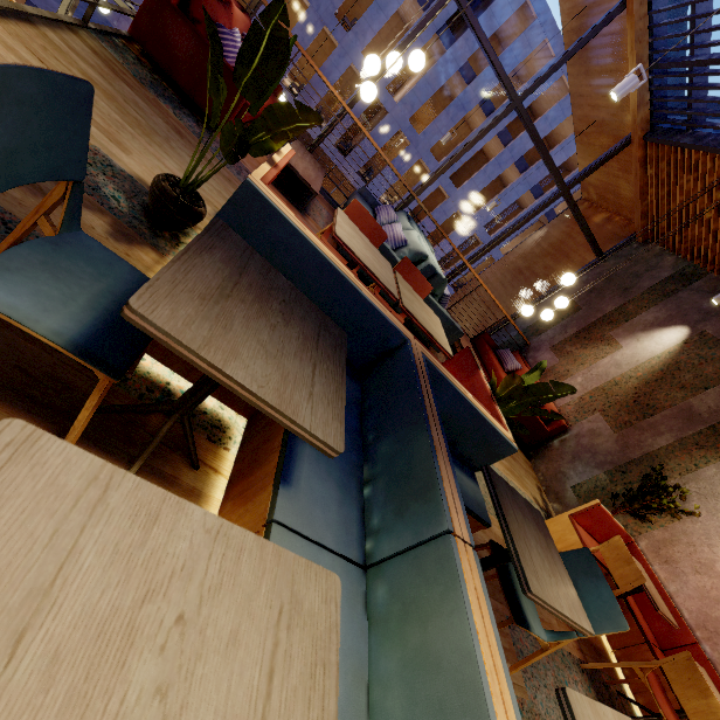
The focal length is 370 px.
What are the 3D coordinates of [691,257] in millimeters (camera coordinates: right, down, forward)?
(6141, -1891, 7000)

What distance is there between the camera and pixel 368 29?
19.1m

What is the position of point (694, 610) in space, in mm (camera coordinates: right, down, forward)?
(3812, 2860, 4260)

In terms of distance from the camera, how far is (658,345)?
6.46 m

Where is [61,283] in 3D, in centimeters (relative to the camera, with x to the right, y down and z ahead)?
(-83, -21, 103)

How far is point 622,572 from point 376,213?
5535mm

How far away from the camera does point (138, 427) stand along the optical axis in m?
1.46

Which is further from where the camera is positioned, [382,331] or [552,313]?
[552,313]

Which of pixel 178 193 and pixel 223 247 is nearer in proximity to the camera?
pixel 223 247

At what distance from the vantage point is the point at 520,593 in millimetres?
2155

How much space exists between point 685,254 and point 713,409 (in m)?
3.43

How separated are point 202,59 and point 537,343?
770 cm

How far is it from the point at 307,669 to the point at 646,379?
24.4 feet

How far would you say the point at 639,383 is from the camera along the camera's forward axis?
20.6 ft

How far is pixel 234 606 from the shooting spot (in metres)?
0.57

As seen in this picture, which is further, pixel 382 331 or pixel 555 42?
pixel 555 42

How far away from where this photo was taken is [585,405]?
22.0ft

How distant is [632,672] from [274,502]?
504 cm

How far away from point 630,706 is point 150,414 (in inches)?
208

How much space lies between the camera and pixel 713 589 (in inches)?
168

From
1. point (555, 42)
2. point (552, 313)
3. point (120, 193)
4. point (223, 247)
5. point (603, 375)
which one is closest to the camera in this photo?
point (223, 247)

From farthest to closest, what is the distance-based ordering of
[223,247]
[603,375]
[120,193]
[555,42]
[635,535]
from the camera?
[555,42] → [603,375] → [635,535] → [120,193] → [223,247]

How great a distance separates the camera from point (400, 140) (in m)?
28.0
